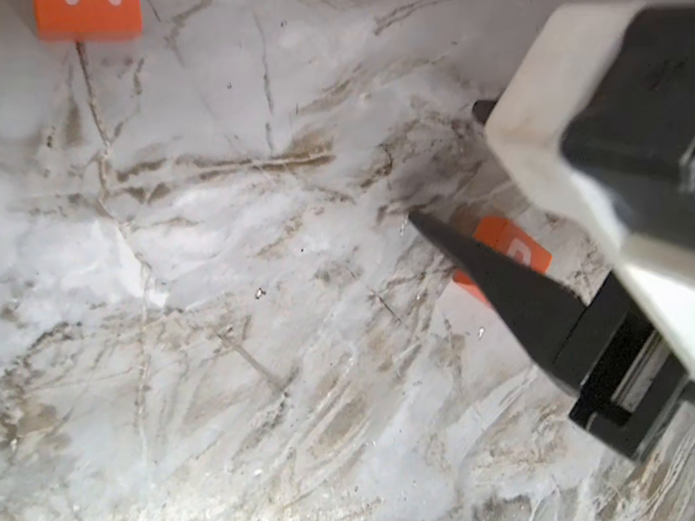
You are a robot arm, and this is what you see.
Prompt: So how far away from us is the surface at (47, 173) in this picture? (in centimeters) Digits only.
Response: 18.6

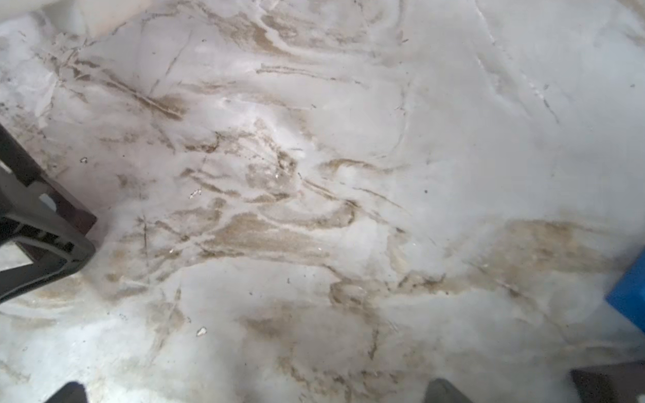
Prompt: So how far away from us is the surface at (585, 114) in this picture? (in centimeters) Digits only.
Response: 18.1

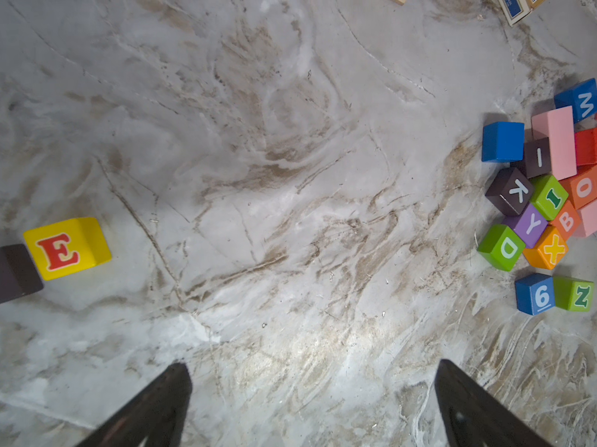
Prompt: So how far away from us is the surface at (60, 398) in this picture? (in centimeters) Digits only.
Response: 17.6

